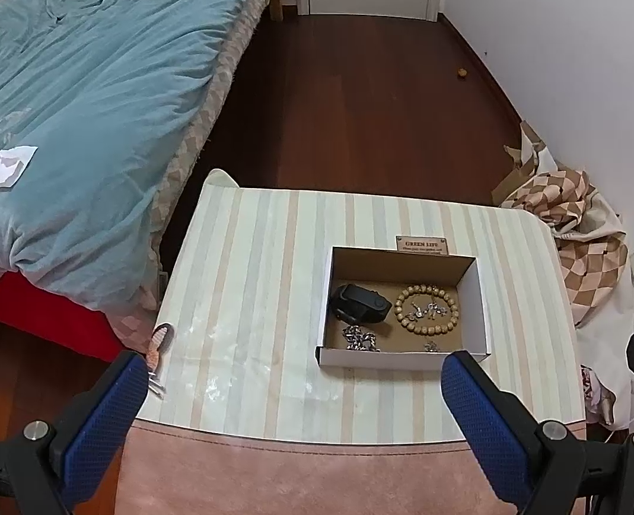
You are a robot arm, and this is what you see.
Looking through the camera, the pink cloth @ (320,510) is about 31.6 centimetres away.
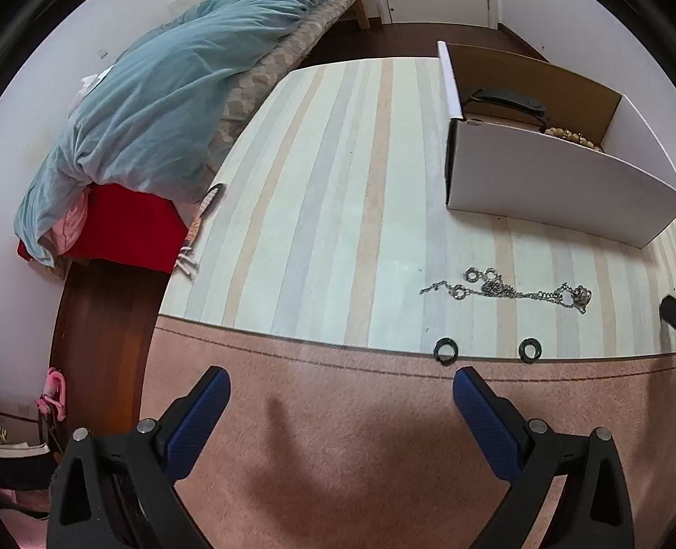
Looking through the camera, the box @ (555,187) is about 10.9 centimetres away.
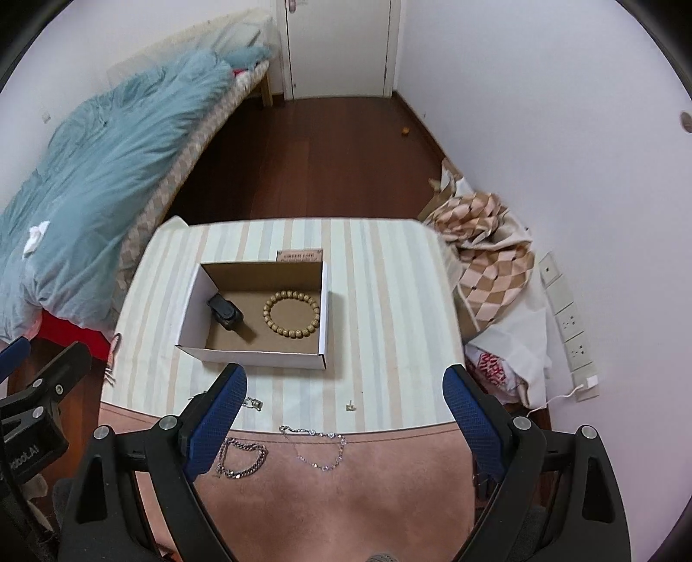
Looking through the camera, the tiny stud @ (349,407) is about 30.8 centimetres away.
